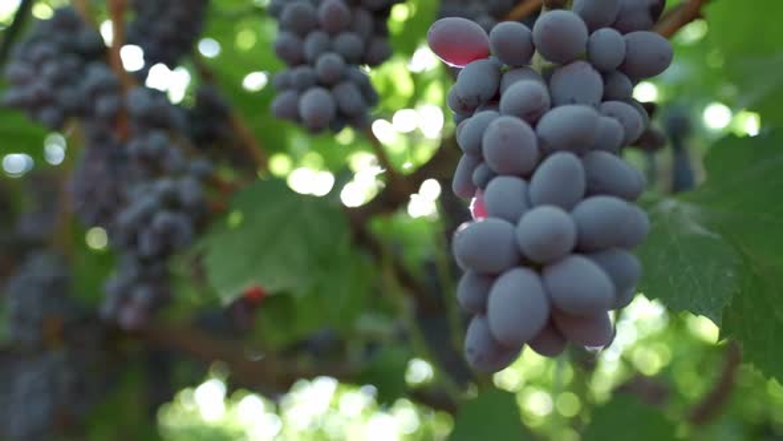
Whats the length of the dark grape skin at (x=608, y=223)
~2.4 cm
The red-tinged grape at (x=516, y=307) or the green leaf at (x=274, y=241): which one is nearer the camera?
the red-tinged grape
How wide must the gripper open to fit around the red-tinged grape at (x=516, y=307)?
~1.9 cm
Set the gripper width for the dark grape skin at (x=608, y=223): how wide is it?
~1.7 cm
